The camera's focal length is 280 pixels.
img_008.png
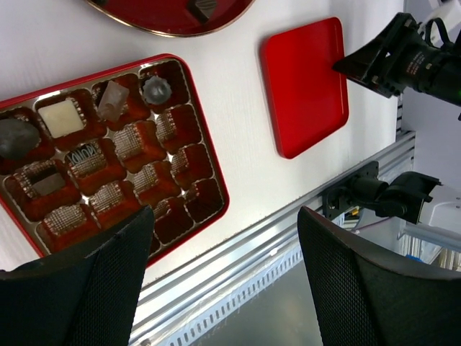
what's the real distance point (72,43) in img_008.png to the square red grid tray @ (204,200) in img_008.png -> approximately 8.3 inches
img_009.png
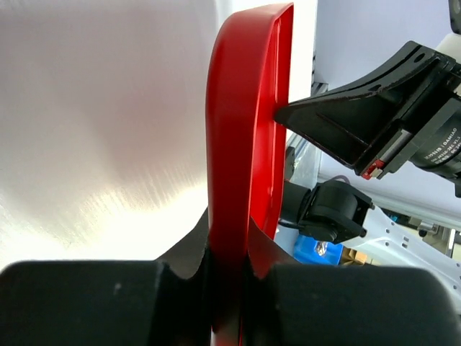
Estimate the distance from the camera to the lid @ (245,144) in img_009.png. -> approximately 2.6 inches
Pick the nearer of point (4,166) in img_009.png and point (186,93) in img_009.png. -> point (4,166) in img_009.png
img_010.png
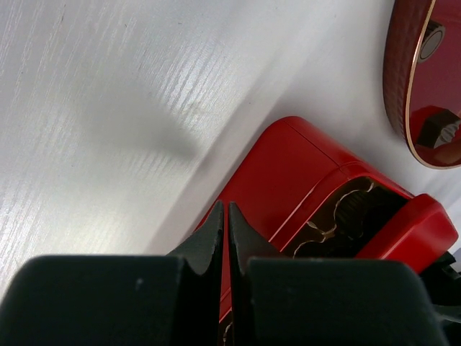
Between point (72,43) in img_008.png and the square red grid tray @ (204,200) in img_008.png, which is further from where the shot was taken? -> the square red grid tray @ (204,200) in img_008.png
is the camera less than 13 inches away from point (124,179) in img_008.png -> yes
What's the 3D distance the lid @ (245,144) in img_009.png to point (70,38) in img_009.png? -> approximately 5.3 inches
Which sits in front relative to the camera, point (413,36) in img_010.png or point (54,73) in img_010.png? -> point (54,73) in img_010.png
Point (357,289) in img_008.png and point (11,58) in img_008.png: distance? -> approximately 11.6 inches
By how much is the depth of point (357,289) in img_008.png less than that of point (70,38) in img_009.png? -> 2.8 inches
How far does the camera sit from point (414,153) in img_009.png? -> approximately 8.3 inches
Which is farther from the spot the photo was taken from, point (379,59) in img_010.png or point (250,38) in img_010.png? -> point (379,59) in img_010.png
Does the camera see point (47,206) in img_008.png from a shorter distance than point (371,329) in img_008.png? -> no
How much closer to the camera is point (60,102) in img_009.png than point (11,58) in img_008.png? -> 3.1 inches
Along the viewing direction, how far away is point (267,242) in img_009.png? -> approximately 3.6 inches
